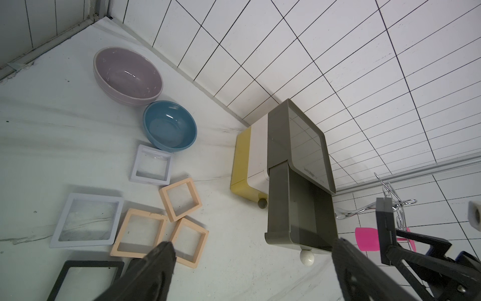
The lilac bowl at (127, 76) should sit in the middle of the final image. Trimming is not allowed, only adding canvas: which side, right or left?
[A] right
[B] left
[B] left
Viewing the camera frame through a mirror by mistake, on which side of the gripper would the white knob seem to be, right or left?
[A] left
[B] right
[A] left
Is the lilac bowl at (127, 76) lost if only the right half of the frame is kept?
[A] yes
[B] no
[A] yes
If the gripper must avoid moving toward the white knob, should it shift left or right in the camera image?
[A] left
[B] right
[A] left
